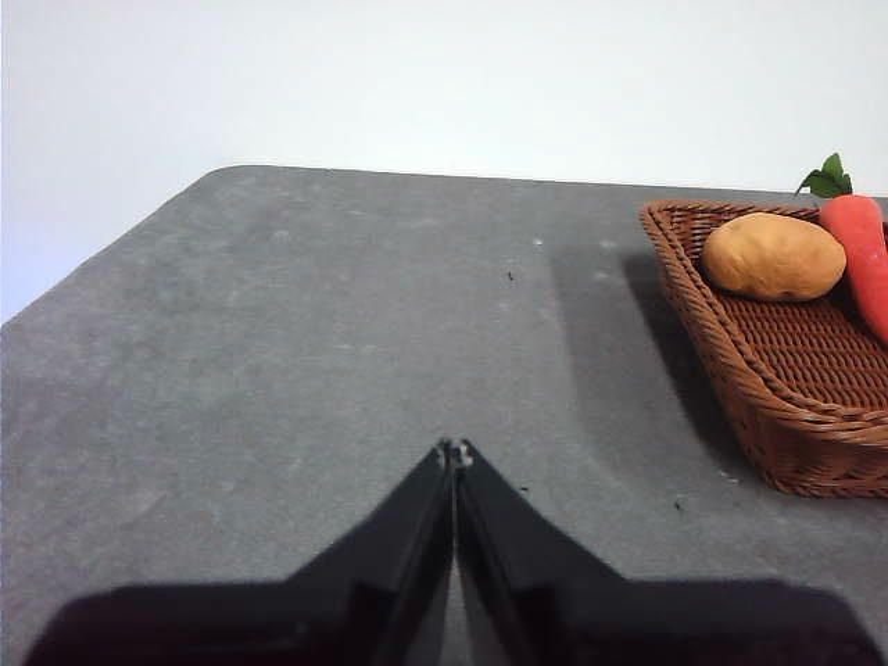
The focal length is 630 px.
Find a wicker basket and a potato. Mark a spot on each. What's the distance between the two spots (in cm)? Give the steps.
Wicker basket: pixel (797, 371), depth ≈ 38.9 cm
Potato: pixel (763, 255), depth ≈ 44.0 cm
Gap in the image plane ≈ 7.7 cm
Depth gap = 44.0 − 38.9 = 5.1 cm
Total distance = √(gap in the image plane² + depth gap²) = √(7.7² + 5.1²) = 9.2 cm
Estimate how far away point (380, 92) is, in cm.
70.2
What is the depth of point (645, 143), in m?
0.733
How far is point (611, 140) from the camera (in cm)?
73.1
